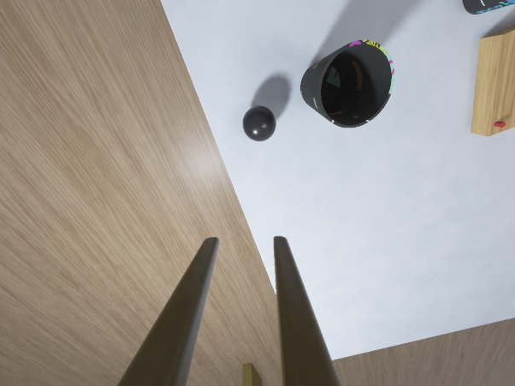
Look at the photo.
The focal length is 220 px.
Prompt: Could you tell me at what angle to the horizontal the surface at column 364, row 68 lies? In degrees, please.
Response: 86

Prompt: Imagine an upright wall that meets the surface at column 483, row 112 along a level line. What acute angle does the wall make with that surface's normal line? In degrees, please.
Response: 90

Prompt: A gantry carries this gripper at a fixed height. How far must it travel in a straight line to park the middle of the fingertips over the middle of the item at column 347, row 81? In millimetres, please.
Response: 122

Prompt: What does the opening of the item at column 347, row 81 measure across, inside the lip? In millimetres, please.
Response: 66

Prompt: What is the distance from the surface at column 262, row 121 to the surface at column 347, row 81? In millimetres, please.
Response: 119

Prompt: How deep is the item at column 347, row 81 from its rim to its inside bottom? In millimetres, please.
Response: 107

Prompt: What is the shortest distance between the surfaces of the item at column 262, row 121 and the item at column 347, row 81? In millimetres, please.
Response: 44

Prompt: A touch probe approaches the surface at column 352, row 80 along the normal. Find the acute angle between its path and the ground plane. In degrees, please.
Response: 4

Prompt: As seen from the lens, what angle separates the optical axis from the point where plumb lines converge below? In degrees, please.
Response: 26

